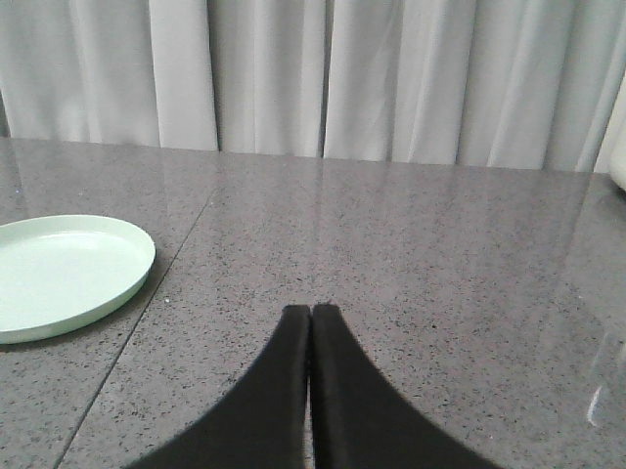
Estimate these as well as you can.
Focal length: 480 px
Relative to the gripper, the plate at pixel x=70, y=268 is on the left.
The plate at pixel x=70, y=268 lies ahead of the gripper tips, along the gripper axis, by twenty-nine centimetres.
